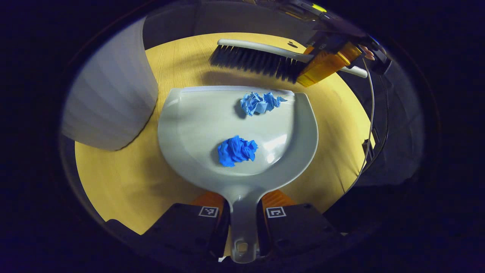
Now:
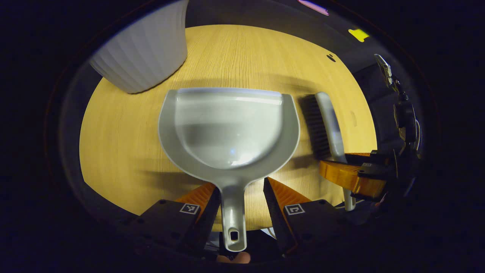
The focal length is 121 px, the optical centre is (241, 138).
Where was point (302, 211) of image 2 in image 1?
on the gripper
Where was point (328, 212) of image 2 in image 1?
on the gripper
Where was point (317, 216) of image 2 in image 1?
on the gripper
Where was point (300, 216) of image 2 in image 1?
on the gripper
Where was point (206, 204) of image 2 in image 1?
on the gripper
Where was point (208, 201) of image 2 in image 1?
on the gripper
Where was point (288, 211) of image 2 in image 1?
on the gripper
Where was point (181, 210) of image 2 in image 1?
on the gripper
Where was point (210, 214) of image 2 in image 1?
on the gripper
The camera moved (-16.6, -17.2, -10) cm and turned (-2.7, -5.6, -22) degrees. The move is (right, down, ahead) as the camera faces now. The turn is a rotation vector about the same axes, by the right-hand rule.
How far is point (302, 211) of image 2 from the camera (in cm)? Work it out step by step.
Match in image 1: it moves with the camera, so can't triangulate
Depth by eye: about 6.5 cm
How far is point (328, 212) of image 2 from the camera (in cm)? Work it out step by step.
Match in image 1: it moves with the camera, so can't triangulate
Depth by eye: about 5.4 cm
